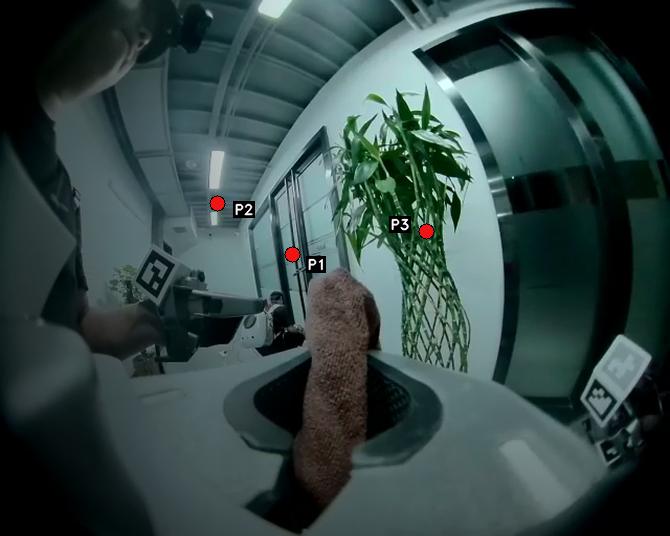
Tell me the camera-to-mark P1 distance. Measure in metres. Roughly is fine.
~2.4 m

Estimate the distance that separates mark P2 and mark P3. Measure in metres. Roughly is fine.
~4.7 m

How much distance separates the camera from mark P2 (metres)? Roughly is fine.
~3.4 m

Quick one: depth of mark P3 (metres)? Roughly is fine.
~0.5 m

